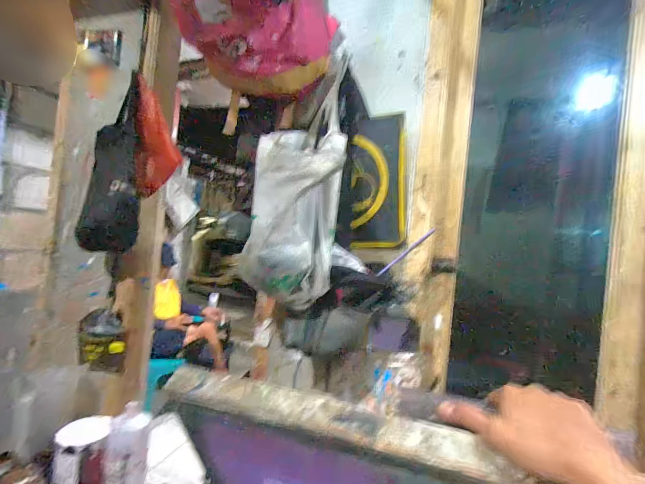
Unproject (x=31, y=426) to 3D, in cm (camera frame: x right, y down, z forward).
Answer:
(-68.9, 43.7, 77.2)

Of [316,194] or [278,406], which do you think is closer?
[278,406]

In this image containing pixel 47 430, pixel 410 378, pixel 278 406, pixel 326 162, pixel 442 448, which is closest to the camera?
pixel 442 448

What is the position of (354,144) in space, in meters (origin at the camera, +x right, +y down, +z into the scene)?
(0.071, -0.214, 0.717)

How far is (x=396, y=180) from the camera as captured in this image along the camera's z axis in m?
0.698

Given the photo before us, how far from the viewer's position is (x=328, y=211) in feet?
1.963

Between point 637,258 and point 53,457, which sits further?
point 53,457

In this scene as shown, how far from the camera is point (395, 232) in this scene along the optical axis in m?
0.699

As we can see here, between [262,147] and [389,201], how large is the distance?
298 millimetres

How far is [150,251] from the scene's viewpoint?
97.1 centimetres

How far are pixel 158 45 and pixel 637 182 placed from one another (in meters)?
1.228

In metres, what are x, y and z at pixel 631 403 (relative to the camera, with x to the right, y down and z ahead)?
(0.577, 0.301, 0.608)

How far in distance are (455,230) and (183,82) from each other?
0.974m

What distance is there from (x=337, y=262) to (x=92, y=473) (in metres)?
0.757

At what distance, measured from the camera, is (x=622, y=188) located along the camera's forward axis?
64.2 cm

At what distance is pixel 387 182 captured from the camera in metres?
0.705

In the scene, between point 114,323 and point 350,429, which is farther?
point 114,323

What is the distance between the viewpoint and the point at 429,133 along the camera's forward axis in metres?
0.682

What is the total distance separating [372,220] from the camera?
2.350 ft

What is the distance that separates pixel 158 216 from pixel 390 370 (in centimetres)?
80.0

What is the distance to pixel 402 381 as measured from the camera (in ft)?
2.254

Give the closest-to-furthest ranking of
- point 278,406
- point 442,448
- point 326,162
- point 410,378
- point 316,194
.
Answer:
point 442,448 < point 278,406 < point 326,162 < point 316,194 < point 410,378

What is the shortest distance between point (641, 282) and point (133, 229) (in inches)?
46.84
